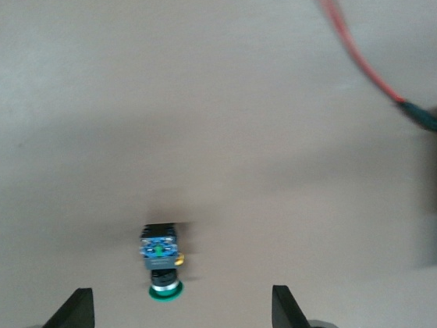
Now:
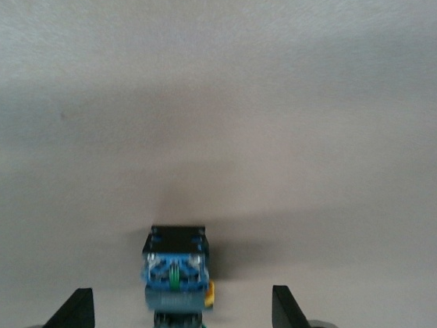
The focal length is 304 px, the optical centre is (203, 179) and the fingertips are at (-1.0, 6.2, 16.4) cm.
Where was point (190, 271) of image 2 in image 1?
[167, 246]
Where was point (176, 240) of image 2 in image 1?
[158, 230]
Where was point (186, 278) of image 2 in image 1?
[165, 249]
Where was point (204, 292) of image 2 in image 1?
[176, 257]
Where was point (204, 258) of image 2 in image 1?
[174, 238]
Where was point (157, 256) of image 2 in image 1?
[148, 239]
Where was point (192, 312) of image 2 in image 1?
[171, 268]
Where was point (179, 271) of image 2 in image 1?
[161, 246]
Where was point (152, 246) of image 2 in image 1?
[145, 234]
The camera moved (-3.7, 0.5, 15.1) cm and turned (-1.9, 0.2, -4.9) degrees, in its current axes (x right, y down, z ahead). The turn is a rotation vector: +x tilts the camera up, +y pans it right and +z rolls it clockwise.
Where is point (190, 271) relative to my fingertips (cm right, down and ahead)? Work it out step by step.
Match in image 1: (167, 246)
Lens distortion: small
Corrected for the turn = (167, 246) rotated by (1.9, -0.2, 4.9) degrees = (161, 232)
Shift in y = 232 - 271 = -39 px
Pixels from centre = 232 - 179 = 53 px
Depth = (focal length · move down - pixels from centre · move ahead) / shift = (304 · 0.5 - 53 · 15.1) / (-39) = (152 - 800.3) / (-39) = -648.3 / (-39) = 16.6 cm
Right of the camera = (x - centre x) · depth / focal length = (190 - 203) · 16.6 / 304 = -0.7 cm
Down from the camera = (y - centre y) · depth / focal length = (271 - 179) · 16.6 / 304 = 5.0 cm
From the fingertips = (right, down, depth) - fingertips = (-0.7, 5.0, 16.6) - (-1.0, 6.2, 16.4) = (0.3, -1.2, 0.2) cm
Would closing now pinch that exact spot? maybe
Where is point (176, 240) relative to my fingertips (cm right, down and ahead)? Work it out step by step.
Match in image 1: (158, 230)
Lens distortion: small
Corrected for the turn = (158, 230) rotated by (1.9, -0.2, 4.9) degrees = (153, 216)
Shift in y = 216 - 240 = -24 px
Pixels from centre = 216 - 179 = 37 px
Depth = (focal length · move down - pixels from centre · move ahead) / shift = (304 · 0.5 - 37 · 15.1) / (-24) = (152 - 558.7) / (-24) = -406.7 / (-24) = 16.9 cm
Right of the camera = (x - centre x) · depth / focal length = (176 - 203) · 16.9 / 304 = -1.5 cm
Down from the camera = (y - centre y) · depth / focal length = (240 - 179) · 16.9 / 304 = 3.4 cm
From the fingertips = (right, down, depth) - fingertips = (-1.5, 3.4, 16.9) - (-1.0, 6.2, 16.4) = (-0.5, -2.8, 0.5) cm
Would closing now pinch that exact spot? no
